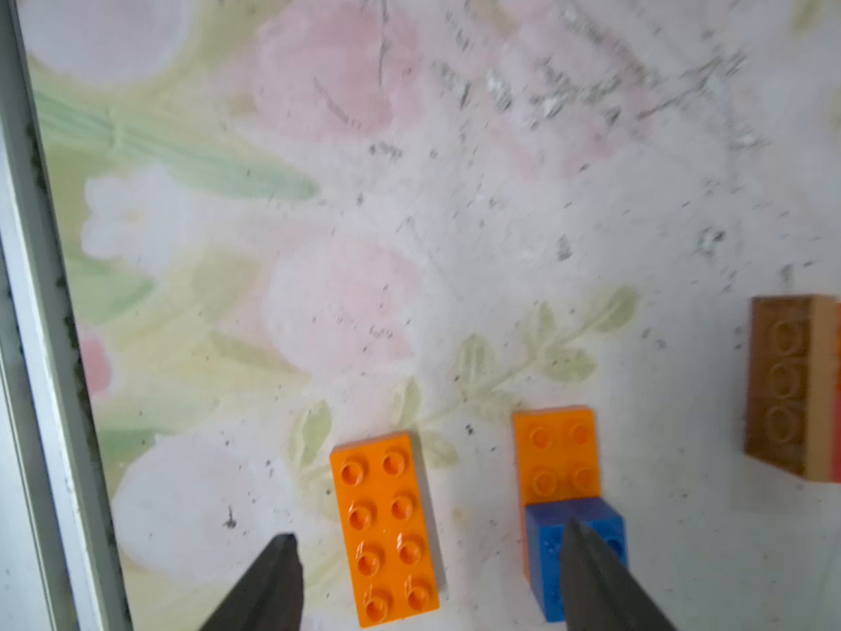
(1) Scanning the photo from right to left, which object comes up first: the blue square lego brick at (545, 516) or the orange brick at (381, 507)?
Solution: the blue square lego brick
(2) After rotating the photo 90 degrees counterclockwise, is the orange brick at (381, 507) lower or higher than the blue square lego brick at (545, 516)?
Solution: lower
